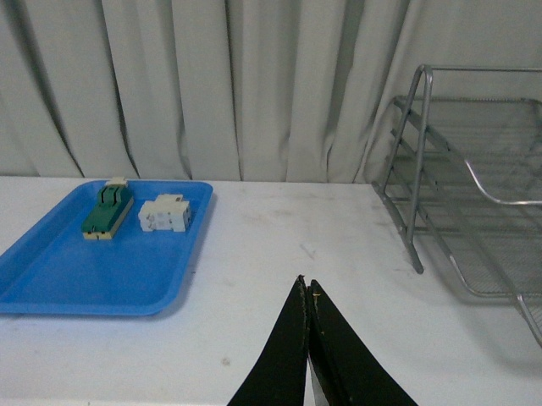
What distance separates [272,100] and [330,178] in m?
0.210

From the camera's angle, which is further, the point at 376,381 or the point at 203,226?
the point at 203,226

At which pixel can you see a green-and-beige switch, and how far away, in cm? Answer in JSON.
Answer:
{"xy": [107, 211], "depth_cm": 56.8}

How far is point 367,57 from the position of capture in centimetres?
55.9

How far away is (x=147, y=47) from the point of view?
55.0 cm

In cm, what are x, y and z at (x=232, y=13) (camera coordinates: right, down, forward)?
(-6.0, -30.9, 53.1)

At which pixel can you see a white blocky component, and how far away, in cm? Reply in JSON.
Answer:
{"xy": [165, 214], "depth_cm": 55.2}

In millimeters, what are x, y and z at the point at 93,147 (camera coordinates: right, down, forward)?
(-351, -120, 667)

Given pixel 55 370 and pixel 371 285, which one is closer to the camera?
pixel 55 370

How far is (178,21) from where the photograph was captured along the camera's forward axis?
53.0 centimetres

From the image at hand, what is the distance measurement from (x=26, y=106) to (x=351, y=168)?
0.621 metres

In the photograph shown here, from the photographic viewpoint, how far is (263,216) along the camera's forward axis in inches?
24.16

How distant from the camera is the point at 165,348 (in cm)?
38.1

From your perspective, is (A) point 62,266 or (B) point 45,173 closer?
(A) point 62,266

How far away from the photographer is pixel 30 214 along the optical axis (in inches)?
23.81

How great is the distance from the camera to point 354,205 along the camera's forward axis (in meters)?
0.649

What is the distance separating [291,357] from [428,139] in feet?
1.555

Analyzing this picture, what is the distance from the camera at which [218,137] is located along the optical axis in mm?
652

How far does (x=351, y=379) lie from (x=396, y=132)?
1.894 ft
